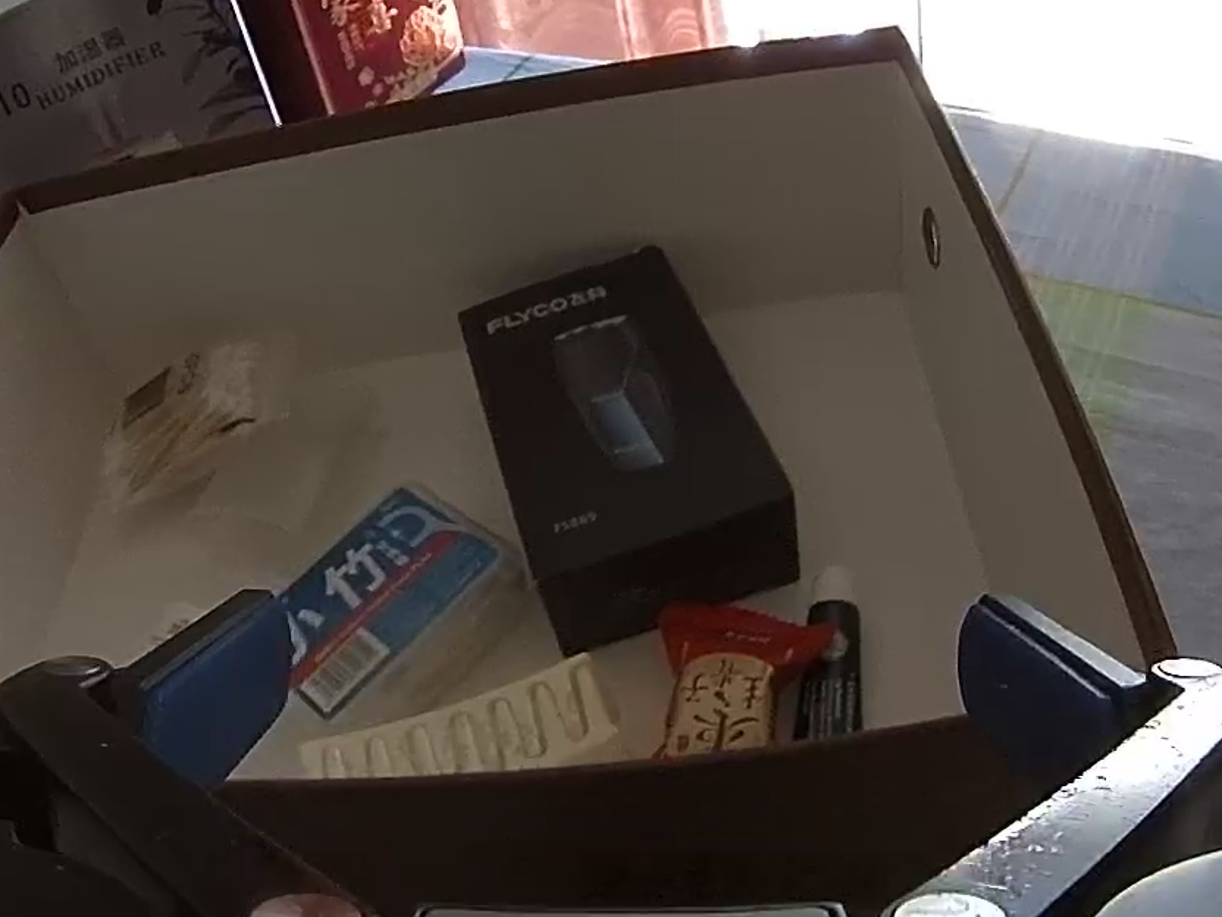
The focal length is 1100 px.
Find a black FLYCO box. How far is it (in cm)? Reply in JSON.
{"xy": [648, 488], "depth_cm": 32.0}
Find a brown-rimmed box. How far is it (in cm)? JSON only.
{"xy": [804, 182], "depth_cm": 38.8}
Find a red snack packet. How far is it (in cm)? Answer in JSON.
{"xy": [730, 654], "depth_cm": 29.1}
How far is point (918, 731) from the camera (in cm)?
17.5
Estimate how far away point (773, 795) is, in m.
0.190
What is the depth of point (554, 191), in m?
0.389
